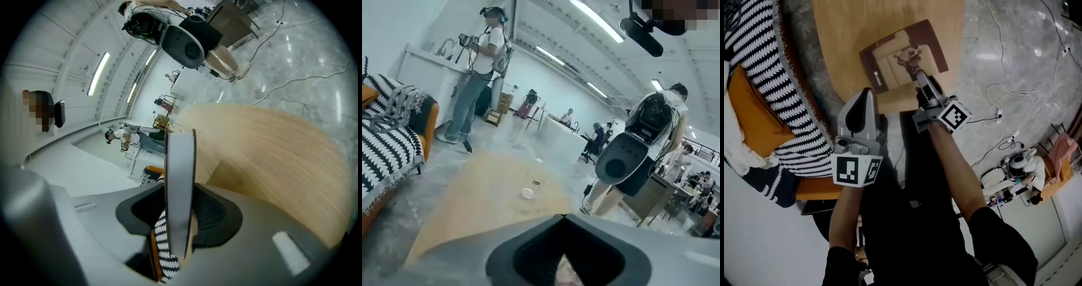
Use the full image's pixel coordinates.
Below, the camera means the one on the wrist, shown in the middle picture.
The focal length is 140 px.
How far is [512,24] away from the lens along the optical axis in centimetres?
349.4

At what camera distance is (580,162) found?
3.115m

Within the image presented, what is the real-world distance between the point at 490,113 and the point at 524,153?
4.083ft

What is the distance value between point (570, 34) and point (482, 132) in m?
3.253

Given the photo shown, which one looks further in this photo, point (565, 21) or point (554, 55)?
point (554, 55)

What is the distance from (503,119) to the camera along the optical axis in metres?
3.556

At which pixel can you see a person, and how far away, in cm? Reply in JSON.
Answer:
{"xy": [481, 74], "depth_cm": 129.5}

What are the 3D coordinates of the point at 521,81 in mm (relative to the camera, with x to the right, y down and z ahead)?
(-652, -2014, 4320)

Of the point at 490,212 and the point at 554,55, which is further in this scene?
the point at 554,55

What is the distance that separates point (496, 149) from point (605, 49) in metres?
3.304

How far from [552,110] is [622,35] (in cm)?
299.4

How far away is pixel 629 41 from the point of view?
2036 mm

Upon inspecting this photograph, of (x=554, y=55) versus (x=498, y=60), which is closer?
(x=498, y=60)

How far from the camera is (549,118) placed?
11.695 feet

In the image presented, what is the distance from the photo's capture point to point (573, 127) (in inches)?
154.91

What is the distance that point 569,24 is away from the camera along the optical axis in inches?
95.11

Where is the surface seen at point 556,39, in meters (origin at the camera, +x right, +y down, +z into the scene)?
(0.378, -3.151, 3.567)

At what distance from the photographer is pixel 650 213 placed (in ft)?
4.400
